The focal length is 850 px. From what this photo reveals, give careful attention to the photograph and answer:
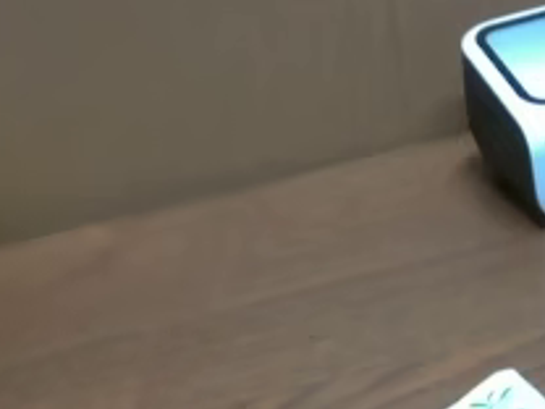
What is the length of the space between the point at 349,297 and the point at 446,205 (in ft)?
0.365

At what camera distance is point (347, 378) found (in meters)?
0.396

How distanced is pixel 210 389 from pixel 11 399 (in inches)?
4.36

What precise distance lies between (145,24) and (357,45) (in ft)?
0.485

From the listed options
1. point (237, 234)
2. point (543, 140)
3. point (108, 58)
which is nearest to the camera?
point (543, 140)

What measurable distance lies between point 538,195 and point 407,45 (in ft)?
0.597

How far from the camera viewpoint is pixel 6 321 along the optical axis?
51.6cm

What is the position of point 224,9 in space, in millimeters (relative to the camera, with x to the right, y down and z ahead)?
(-34, -131, 596)

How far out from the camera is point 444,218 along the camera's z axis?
522mm

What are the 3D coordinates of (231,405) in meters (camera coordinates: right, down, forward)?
(-0.019, 0.095, 0.396)

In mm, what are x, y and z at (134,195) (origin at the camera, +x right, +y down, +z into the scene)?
(-103, -6, 639)

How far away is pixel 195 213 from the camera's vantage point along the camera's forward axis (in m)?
0.607

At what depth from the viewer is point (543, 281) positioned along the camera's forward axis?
1.436ft

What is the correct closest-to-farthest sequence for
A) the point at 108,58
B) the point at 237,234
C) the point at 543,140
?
the point at 543,140, the point at 237,234, the point at 108,58

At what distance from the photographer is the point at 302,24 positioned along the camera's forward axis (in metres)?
0.605

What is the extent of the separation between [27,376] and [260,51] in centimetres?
28.1

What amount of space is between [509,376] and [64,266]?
1.084ft

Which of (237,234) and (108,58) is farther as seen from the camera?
(108,58)

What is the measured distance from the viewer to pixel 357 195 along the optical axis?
57.9 centimetres

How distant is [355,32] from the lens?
2.004 feet

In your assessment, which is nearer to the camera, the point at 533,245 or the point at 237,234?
the point at 533,245

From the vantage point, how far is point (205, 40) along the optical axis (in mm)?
602

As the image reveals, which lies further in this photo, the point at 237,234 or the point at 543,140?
the point at 237,234
